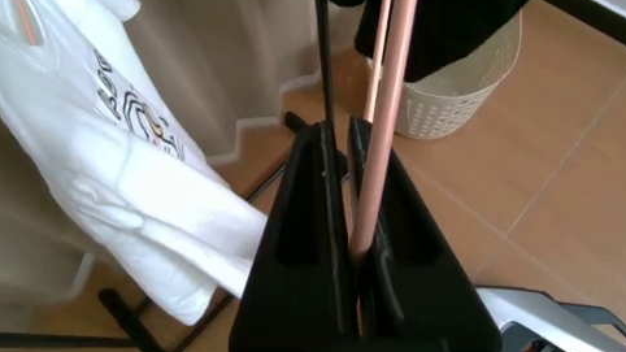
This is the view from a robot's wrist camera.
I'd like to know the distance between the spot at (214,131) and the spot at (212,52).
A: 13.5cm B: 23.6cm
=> B
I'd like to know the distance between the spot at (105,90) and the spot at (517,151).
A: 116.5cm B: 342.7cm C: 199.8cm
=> A
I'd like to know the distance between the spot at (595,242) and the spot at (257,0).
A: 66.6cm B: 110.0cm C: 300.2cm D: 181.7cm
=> B
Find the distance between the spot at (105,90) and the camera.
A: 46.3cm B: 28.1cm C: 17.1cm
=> A
